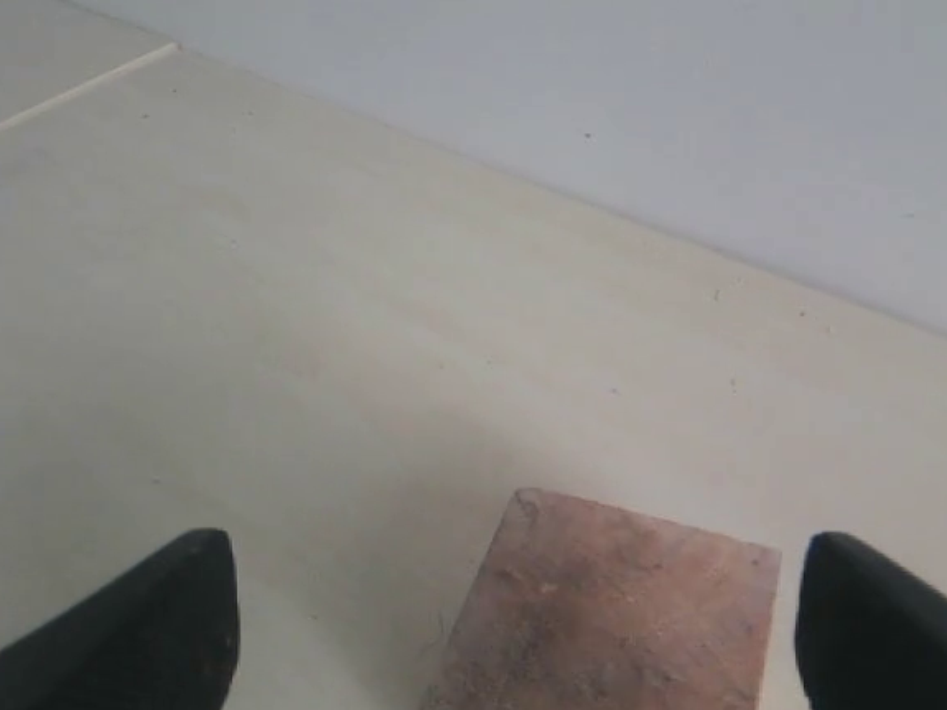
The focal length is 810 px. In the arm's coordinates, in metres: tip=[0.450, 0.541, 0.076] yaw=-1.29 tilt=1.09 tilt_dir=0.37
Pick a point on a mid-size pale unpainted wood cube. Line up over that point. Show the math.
Mid-size pale unpainted wood cube: at (601, 644)
Spot straight below the gripper: (544, 687)
Error right in the picture ~ 0.011 m
Error up in the picture ~ 0.008 m
Picture right, in the arm's axes = (cos(yaw), sin(yaw)) = (cos(-1.29), sin(-1.29)) = (0.277, -0.961)
Picture up, in the arm's axes = (-sin(yaw), cos(yaw)) = (0.961, 0.277)
Move = error right * picture right + error up * picture up = 0.011 * (0.277, -0.961) + 0.008 * (0.961, 0.277) = (0.011, -0.008) m
Target = tip + move = (0.450, 0.541) + (0.011, -0.008) = (0.461, 0.533) m
Distance to move = sqrt(0.011**2 + (-0.008)**2) = 0.014 m
Lined up to begin with (within 0.02 m)? 0.014 < 0.02, so yes
